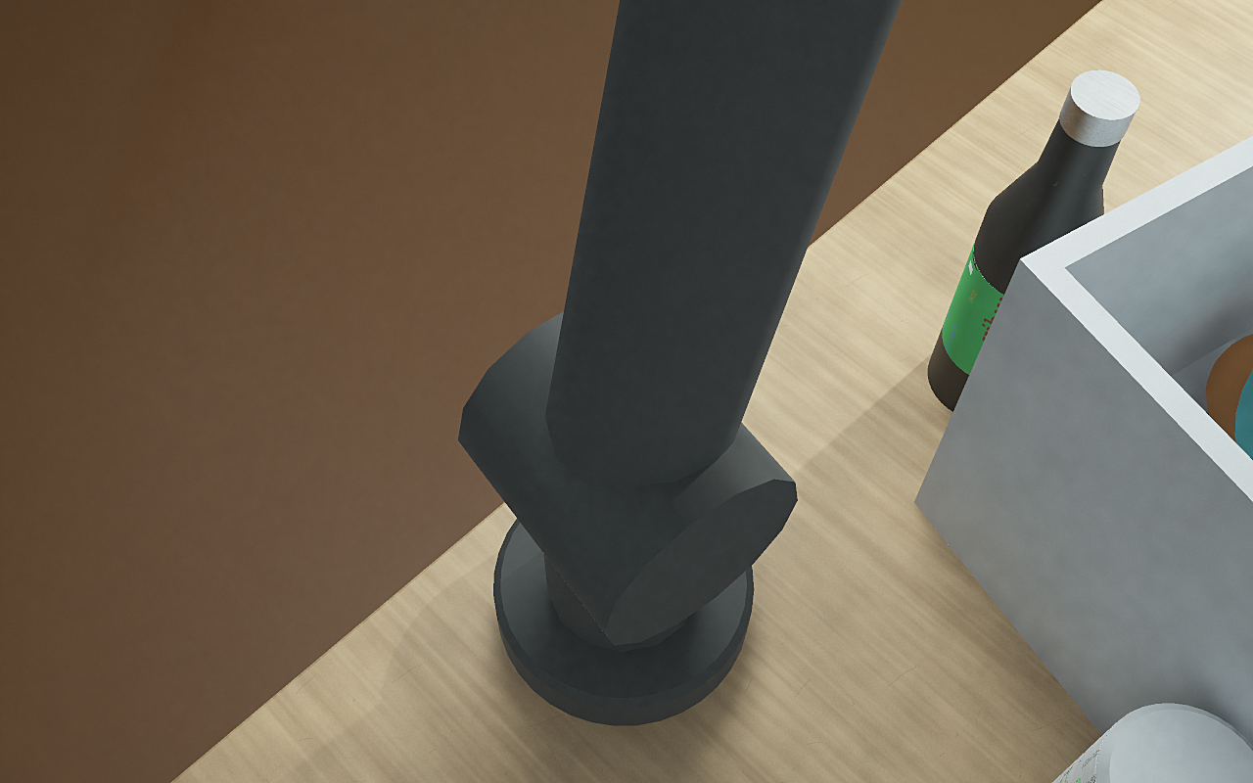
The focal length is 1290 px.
> Which one is less deep in the scene, point (1121, 780) or point (1232, 256)?
A) point (1121, 780)
B) point (1232, 256)
A
> Compute the depth of point (329, 373) in camera coordinates.
A) 3736 millimetres
B) 1755 millimetres
B
> What distance is point (808, 426) from the camera at?
A) 398 millimetres
B) 2606 millimetres
C) 744 millimetres
D) 1393 millimetres
C
> How far into the scene is point (1206, 774), counting from the camera?
A) 531 millimetres
B) 1074 millimetres
C) 262 millimetres
A
> How far do you reckon point (329, 373) is from point (700, 576)?
A) 687 millimetres
B) 1291 millimetres
B
> Point (63, 695) is how far from the camera?
A) 1515 millimetres
B) 3223 millimetres
A
> Tell me the distance from the viewpoint to point (700, 576).
A) 214 millimetres
B) 341 millimetres
C) 544 millimetres
D) 134 millimetres
C
